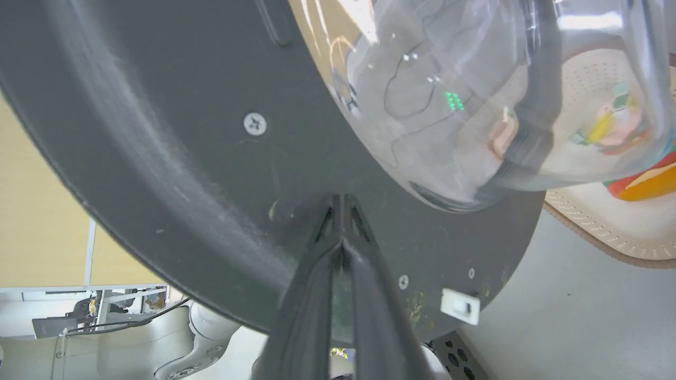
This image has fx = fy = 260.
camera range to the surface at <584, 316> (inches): 16.9
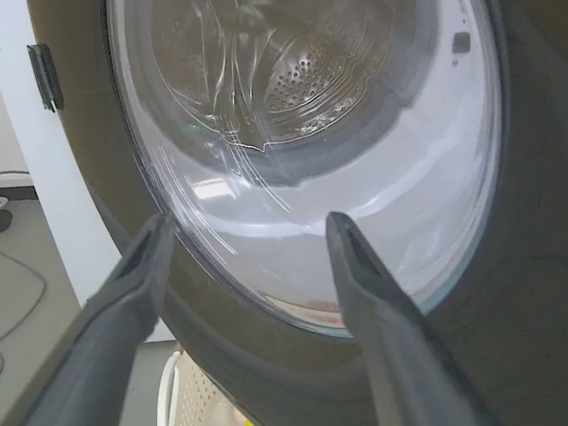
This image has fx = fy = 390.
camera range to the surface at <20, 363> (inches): 24.5
